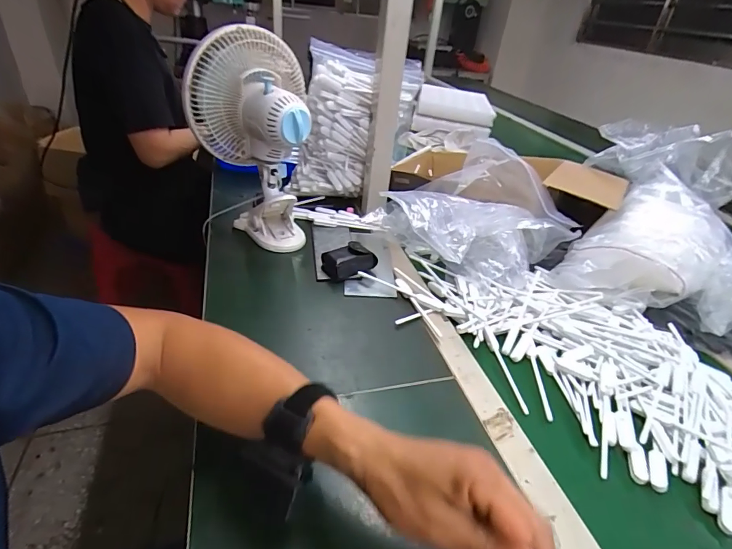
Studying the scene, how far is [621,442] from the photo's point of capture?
44.3 cm

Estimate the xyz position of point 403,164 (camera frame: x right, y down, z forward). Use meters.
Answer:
(0.080, -0.236, 0.887)

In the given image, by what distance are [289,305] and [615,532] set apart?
45.8 centimetres

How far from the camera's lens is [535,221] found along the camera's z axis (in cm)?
63.9

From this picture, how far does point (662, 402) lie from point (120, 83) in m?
1.204

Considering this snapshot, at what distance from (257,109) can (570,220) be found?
1.660 feet

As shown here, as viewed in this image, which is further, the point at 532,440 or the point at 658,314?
the point at 658,314

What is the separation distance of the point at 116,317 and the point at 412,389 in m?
0.315

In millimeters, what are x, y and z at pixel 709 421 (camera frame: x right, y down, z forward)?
(383, 164, 462)

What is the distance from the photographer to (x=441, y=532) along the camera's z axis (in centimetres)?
25.7

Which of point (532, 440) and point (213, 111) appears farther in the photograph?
point (213, 111)

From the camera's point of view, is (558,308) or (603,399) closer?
(603,399)

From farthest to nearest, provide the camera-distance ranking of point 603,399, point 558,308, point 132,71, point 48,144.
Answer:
point 48,144
point 132,71
point 558,308
point 603,399

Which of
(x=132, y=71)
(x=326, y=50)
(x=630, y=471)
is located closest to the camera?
(x=630, y=471)

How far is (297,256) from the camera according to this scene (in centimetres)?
69.5

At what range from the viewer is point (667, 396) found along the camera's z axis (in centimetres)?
48.7

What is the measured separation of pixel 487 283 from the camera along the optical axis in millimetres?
636

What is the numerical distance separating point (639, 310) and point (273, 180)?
59.4 cm

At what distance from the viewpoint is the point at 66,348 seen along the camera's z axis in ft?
0.961

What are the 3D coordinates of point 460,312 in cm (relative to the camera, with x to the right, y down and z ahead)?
(13.4, 5.4, 59.1)

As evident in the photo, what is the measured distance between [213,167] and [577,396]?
2.870ft

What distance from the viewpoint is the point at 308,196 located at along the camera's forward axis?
836mm

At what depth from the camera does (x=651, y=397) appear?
0.484m
